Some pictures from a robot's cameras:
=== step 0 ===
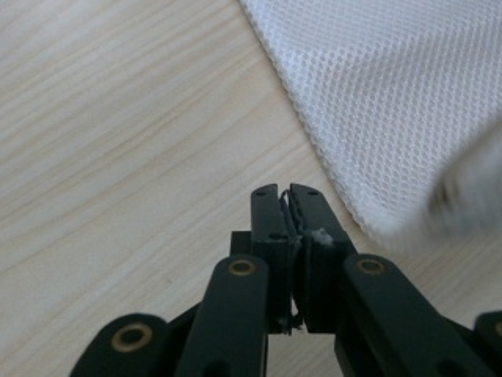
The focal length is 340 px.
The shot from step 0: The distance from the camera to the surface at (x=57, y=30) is 16.8 centimetres.
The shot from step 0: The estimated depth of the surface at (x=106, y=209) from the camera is 14.3 centimetres.
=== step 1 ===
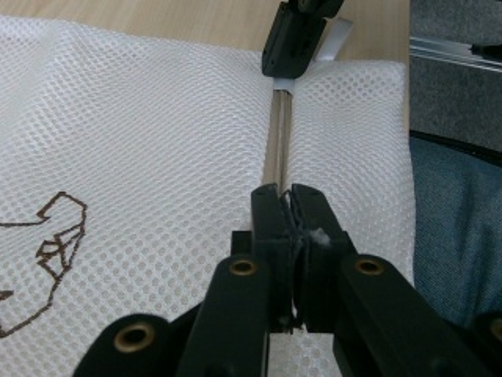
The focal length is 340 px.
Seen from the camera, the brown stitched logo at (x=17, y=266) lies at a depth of 15.4 centimetres.
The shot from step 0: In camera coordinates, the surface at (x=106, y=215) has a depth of 14.3 centimetres.
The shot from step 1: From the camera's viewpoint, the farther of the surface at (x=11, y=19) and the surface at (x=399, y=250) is the surface at (x=11, y=19).
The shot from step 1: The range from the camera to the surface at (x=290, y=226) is 8.7 centimetres.
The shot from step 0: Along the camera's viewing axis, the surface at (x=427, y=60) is 16.6 centimetres out.
